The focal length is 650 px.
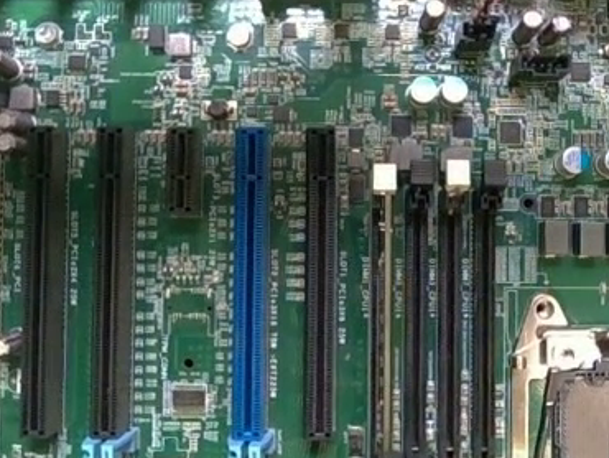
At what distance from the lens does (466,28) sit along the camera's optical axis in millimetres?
183

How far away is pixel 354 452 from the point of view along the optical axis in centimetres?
19.4

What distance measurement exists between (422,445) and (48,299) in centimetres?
12.0

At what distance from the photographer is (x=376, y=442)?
193 millimetres

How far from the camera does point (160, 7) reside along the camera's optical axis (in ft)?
0.668

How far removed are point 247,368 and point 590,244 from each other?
4.26 inches

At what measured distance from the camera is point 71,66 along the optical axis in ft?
0.667

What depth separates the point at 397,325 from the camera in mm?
194

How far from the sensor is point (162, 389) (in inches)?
7.83

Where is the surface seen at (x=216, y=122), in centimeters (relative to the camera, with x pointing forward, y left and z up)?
(20.1, 2.7, 3.3)

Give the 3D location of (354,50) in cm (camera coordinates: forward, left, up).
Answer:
(20.0, -1.6, 5.5)

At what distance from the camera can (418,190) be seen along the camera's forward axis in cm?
18.3

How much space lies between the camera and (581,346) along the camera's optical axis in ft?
0.620

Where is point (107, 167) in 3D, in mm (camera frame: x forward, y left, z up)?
(195, 57, 18)

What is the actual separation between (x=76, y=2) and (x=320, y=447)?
0.155 metres

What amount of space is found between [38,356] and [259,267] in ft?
0.230

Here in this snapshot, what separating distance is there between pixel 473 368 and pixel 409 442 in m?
0.029

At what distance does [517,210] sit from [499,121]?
2.8 centimetres
